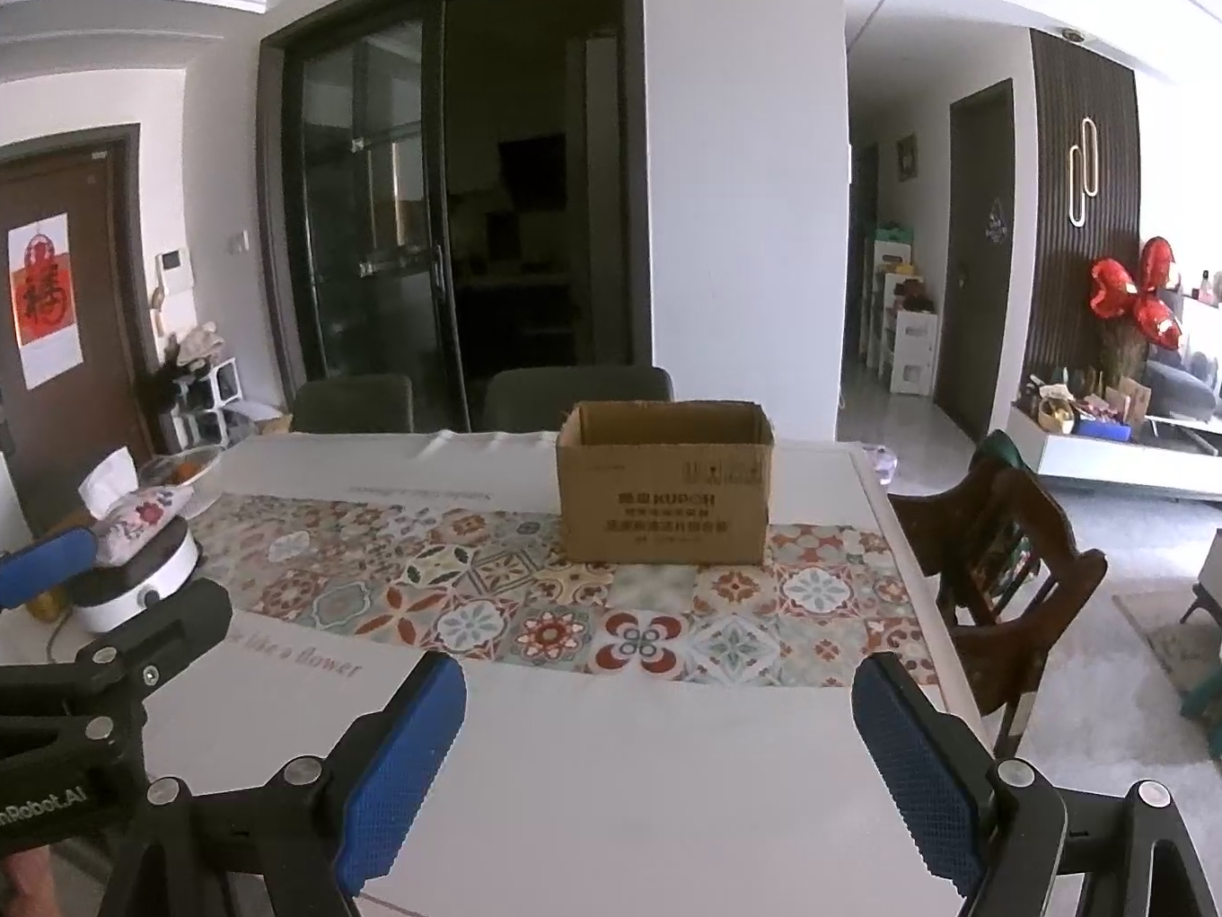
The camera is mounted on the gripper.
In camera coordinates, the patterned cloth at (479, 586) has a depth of 0.611 metres.
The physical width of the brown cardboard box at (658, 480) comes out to 0.226 metres.
